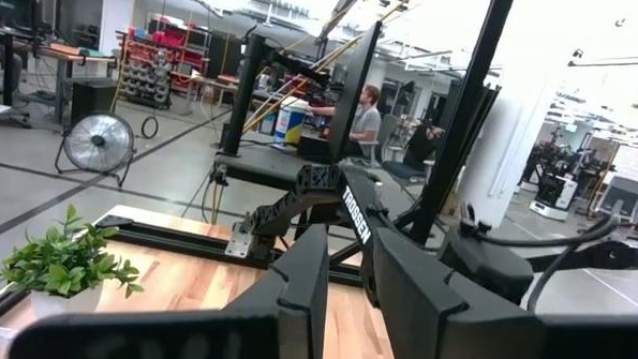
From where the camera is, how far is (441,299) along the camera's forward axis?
63 millimetres

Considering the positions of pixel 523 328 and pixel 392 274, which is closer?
pixel 523 328

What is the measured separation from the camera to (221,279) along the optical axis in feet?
2.233

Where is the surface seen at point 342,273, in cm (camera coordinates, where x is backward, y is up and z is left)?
(-77.0, -20.9, -5.2)

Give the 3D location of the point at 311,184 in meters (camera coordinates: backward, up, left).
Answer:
(-0.605, -0.009, 0.013)

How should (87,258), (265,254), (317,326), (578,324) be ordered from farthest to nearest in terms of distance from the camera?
1. (265,254)
2. (87,258)
3. (317,326)
4. (578,324)

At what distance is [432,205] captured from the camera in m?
0.836

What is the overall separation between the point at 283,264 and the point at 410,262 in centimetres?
2.9

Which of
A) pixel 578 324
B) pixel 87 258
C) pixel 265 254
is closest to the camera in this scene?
pixel 578 324

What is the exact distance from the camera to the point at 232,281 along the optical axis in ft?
2.233

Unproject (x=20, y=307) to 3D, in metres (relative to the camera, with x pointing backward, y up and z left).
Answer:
(-0.515, -0.190, 0.443)

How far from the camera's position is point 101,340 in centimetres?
3.6

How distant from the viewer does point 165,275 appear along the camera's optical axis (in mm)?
648

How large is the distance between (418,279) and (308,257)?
2.5cm

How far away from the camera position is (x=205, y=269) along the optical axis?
27.29 inches

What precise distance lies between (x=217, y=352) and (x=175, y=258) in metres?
0.735

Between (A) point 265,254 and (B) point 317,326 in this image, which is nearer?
(B) point 317,326

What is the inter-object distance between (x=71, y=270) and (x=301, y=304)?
20.58 inches

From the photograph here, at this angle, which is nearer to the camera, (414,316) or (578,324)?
(578,324)

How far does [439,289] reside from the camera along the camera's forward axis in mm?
67

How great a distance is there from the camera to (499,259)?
0.292 metres

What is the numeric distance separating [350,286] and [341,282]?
0.070ft

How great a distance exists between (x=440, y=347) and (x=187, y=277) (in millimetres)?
676
